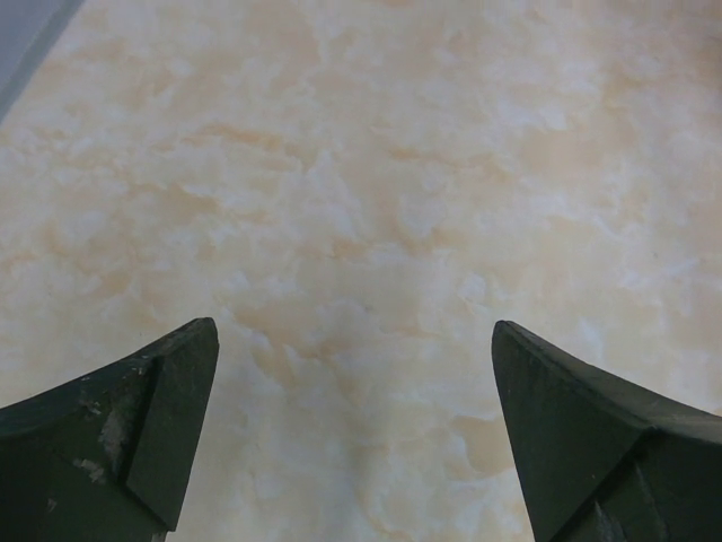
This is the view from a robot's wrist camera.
I want the one farther from the camera, the spot at pixel (354, 175) or the spot at pixel (483, 426). the spot at pixel (354, 175)
Is the spot at pixel (401, 495) out past 49 cm from the camera? no
The spot at pixel (134, 129) vs the spot at pixel (457, 360), which is nearer the lens? the spot at pixel (457, 360)
